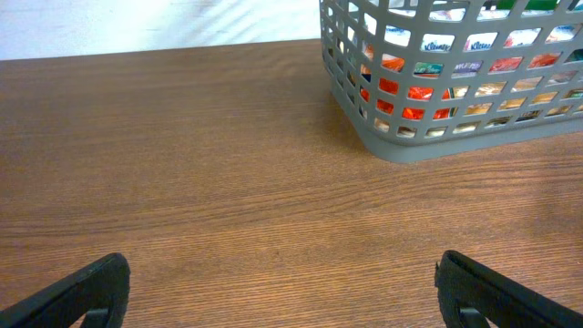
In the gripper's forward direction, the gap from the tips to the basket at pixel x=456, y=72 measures 0.19 meters.
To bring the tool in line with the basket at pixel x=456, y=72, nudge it right.
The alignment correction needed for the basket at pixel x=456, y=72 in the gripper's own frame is 0.14 meters right and 0.03 meters up.
